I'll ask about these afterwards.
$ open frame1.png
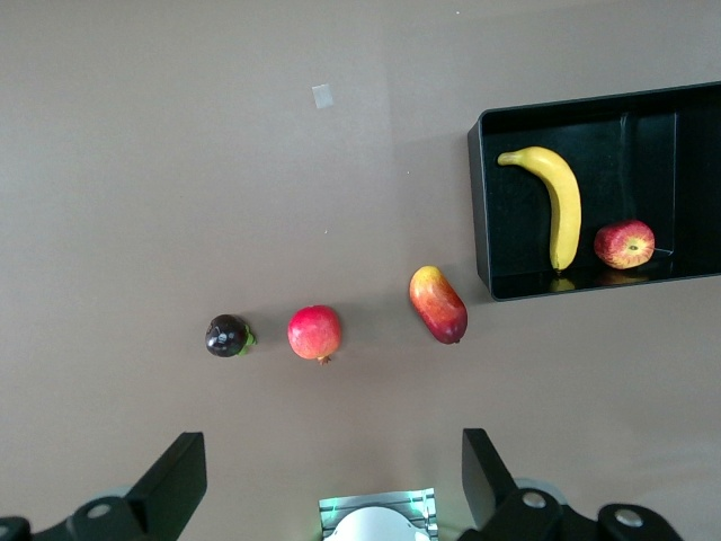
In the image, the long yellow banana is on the right.
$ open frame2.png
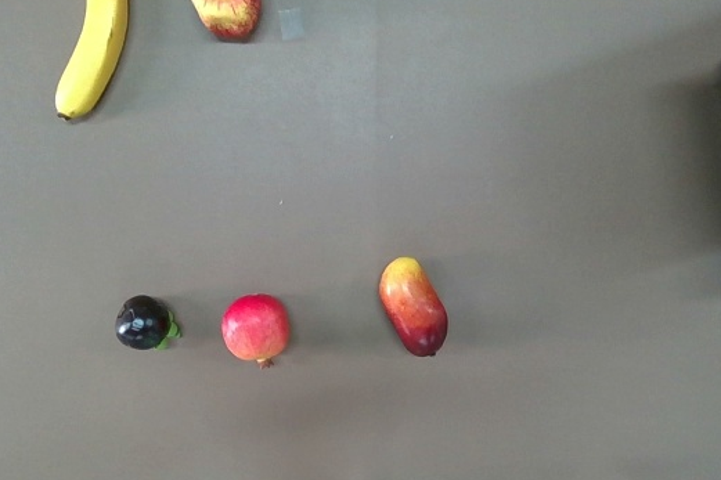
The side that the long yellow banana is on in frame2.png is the left.
